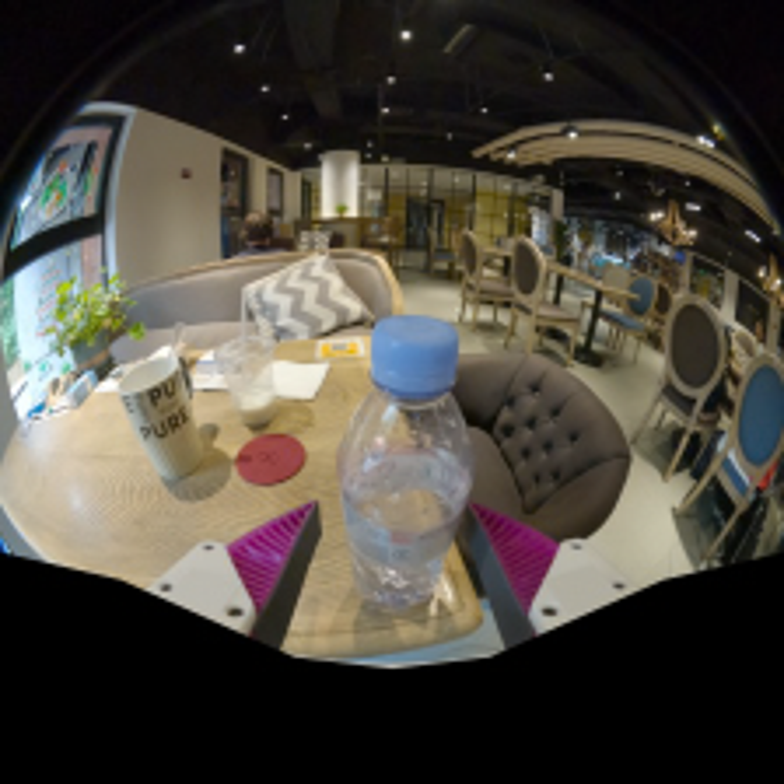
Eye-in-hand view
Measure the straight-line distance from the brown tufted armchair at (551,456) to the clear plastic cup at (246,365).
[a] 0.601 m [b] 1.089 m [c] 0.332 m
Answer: a
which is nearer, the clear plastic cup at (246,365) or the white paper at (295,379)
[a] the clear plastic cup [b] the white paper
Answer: a
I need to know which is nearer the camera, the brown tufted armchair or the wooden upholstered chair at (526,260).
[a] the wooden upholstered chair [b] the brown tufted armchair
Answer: b
